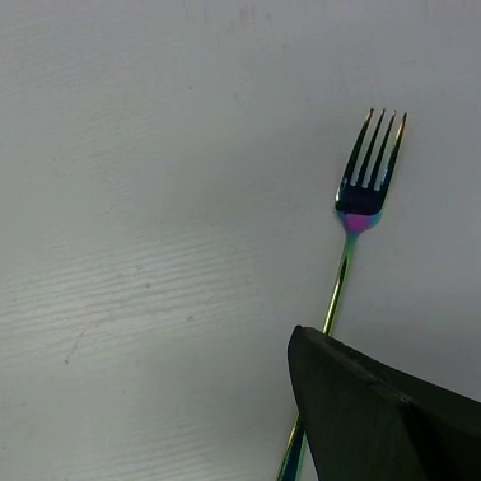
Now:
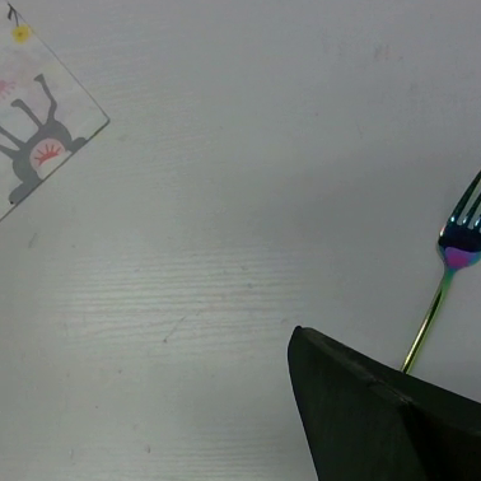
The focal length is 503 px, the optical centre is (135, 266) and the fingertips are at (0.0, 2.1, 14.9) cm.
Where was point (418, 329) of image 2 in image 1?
[329, 302]
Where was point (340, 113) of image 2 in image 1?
[214, 84]
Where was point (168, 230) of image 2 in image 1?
[52, 239]
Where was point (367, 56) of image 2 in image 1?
[233, 18]
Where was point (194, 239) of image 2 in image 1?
[81, 245]
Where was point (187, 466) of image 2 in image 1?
out of view
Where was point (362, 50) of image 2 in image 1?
[227, 12]
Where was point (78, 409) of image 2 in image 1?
out of view
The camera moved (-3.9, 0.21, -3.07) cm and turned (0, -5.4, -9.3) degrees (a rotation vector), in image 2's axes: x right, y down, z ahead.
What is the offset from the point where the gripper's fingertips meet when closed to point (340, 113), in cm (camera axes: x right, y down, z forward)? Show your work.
In image 1: (214, 84)
Lens distortion: small
Without the rotation = (214, 84) rotated by (0, 5.4, 9.3) degrees = (293, 99)
Parallax in x = 293 - 340 = -47 px
Pixels from centre = 293 - 135 = 158 px
Depth = (focal length × move right - pixels from centre × move ahead) / parallax = (503 × (-3.9) - 158 × (-3.07)) / (-47) = (-1961.7 - (-485.06)) / (-47) = -1476.64 / (-47) = 31.4 cm
Right of the camera ≈ 13.0 cm
Down from the camera ≈ -9.7 cm
From the fingertips = (right, down, depth) - fingertips = (13.0, -9.7, 31.4) - (0.0, 2.1, 14.9) = (13.0, -11.8, 16.5) cm
Is that point where the fingertips would close? no
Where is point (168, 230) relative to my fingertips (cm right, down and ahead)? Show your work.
In image 1: (52, 239)
Lens distortion: small
Without the rotation = (52, 239) rotated by (0, 5.4, 9.3) degrees = (105, 230)
Parallax in x = 105 - 168 = -63 px
Pixels from centre = 105 - 135 = -30 px
Depth = (focal length × move right - pixels from centre × move ahead) / parallax = (503 × (-3.9) - (-30) × (-3.07)) / (-63) = (-1961.7 - 92.1) / (-63) = -2053.8 / (-63) = 32.6 cm
Right of the camera = (x - centre x) × depth / focal length = (168 - 135) × 32.6 / 503 = 2.1 cm
Down from the camera = (y - centre y) × depth / focal length = (230 - 266) × 32.6 / 503 = -2.3 cm
From the fingertips = (right, down, depth) - fingertips = (2.1, -2.3, 32.6) - (0.0, 2.1, 14.9) = (2.1, -4.4, 17.7) cm
Is that point where the fingertips would close? no
